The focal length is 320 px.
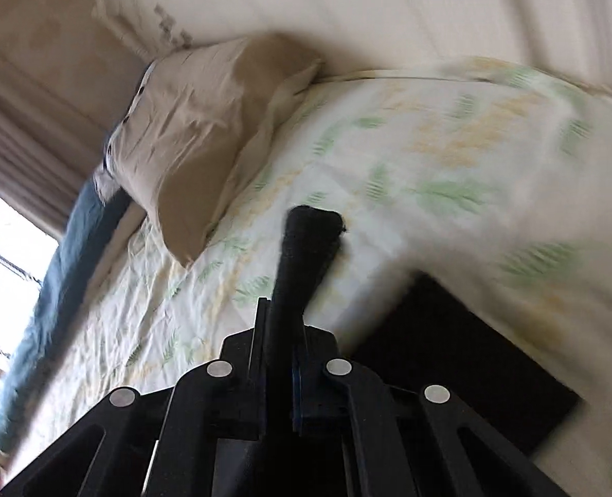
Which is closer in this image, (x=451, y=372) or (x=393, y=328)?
(x=451, y=372)

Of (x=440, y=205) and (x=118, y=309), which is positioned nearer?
(x=440, y=205)

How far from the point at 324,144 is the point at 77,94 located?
4.852ft

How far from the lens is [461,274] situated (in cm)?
18.5

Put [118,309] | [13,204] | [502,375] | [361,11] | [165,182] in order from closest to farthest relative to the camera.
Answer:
[502,375] < [361,11] < [165,182] < [118,309] < [13,204]

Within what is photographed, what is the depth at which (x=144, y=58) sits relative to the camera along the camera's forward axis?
3.384 ft

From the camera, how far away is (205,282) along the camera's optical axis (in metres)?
0.366

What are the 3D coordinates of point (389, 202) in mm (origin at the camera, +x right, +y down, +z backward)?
(66, -35, -243)

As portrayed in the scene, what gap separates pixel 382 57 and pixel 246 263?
0.301 metres

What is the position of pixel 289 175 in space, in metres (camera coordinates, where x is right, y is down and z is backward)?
(-0.019, -0.084, -0.357)

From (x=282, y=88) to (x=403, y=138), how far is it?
23.4 cm

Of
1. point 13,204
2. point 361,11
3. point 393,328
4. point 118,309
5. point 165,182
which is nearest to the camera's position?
point 393,328

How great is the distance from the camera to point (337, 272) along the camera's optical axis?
24.4 centimetres

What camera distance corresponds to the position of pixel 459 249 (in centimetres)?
19.1

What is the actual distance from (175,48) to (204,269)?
76.7cm

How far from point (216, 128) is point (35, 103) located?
54.25 inches

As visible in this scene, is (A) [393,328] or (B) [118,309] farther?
(B) [118,309]

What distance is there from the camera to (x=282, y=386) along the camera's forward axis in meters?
0.090

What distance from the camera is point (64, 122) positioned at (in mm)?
1103

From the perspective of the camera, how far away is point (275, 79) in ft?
1.347

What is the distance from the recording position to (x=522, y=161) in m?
0.182

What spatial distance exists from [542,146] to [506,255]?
9.1 cm

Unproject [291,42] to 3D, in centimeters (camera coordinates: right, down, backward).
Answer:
(-1.6, -31.8, -41.6)
